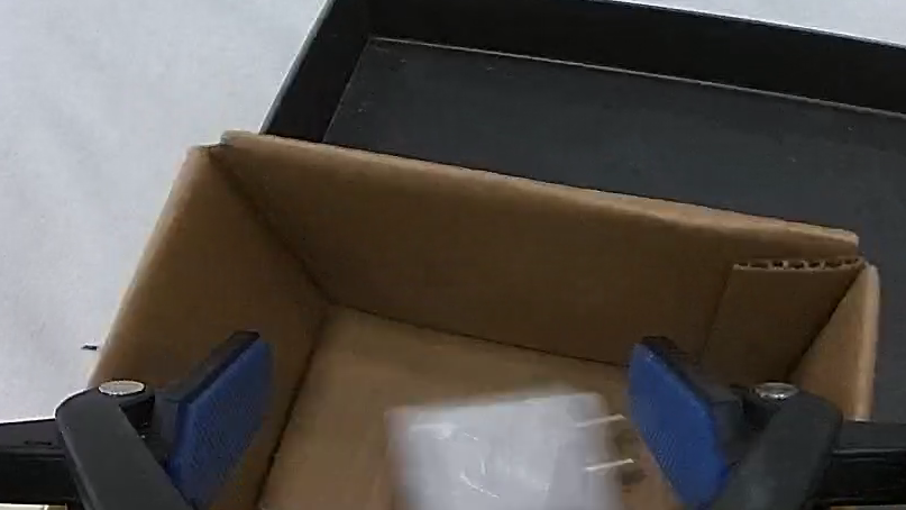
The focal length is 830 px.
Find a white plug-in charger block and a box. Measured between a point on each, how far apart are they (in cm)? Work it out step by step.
White plug-in charger block: at (483, 474), depth ≈ 19.4 cm
Box: at (396, 281), depth ≈ 20.2 cm
Difference across the image ≈ 5.2 cm
Depth difference = 20.2 − 19.4 = 0.8 cm
Total distance = √(difference across the image² + depth difference²) = √(5.2² + 0.8²) = 5.3 cm
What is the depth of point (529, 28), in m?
0.28
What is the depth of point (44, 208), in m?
0.29
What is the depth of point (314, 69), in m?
0.28
